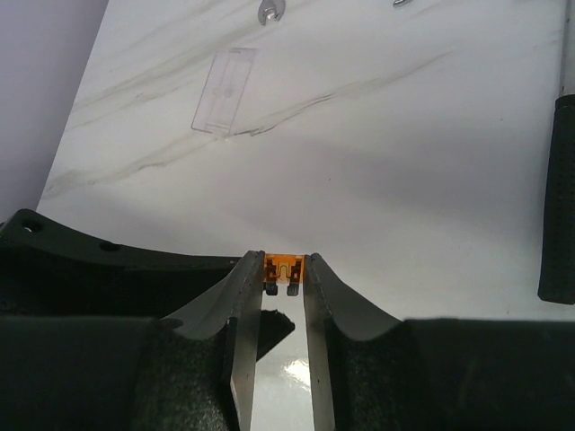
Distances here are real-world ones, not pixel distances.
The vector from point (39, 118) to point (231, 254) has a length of 454 mm.
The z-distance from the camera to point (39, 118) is 569 mm.
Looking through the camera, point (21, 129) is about 555 mm away.
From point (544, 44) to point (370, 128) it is 134 mm.
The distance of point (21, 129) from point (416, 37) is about 594 mm.
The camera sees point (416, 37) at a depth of 299 mm.
